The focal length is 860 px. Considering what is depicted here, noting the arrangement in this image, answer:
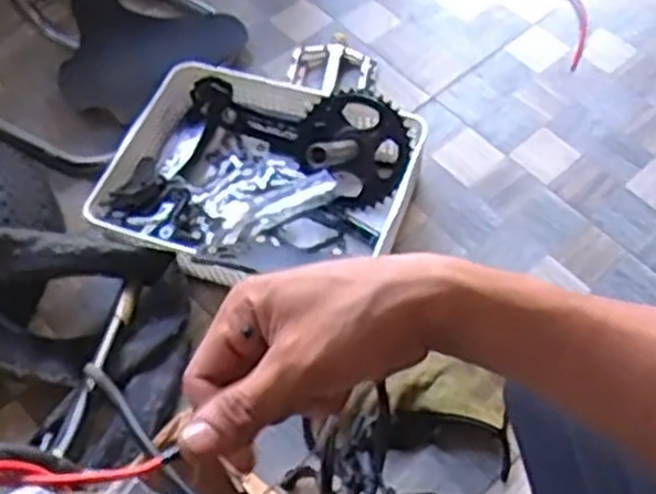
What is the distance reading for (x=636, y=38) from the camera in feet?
3.742

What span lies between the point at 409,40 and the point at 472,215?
0.979 feet

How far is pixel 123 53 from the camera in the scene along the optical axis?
1.184 metres

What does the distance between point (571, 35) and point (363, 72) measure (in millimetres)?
296

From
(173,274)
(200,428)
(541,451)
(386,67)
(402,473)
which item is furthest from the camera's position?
(386,67)

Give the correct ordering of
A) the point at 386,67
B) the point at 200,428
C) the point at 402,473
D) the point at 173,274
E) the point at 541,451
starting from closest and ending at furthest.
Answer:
the point at 200,428 → the point at 541,451 → the point at 402,473 → the point at 173,274 → the point at 386,67

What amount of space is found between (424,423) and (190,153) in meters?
0.439

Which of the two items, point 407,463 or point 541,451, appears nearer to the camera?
point 541,451

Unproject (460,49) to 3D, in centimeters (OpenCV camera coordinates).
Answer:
(18.2, -27.1, 115.1)

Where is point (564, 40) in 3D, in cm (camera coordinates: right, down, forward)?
(32.6, -28.4, 114.2)

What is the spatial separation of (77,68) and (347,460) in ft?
2.221

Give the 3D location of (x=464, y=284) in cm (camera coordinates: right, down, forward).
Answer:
(6.5, 1.8, 40.7)

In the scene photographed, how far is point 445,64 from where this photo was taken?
114.0 centimetres

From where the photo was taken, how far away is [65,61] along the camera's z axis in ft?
3.889

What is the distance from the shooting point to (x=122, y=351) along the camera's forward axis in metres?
0.918

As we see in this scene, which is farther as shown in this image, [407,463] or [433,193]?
[433,193]

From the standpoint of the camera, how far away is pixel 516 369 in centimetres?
42.6

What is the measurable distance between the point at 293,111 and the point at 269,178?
0.090 m

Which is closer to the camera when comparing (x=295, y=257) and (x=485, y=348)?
(x=485, y=348)

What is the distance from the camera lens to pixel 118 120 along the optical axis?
1.085 meters

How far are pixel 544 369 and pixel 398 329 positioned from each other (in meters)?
0.078

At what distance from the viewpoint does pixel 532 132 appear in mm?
1064

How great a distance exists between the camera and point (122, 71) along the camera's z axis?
1176mm
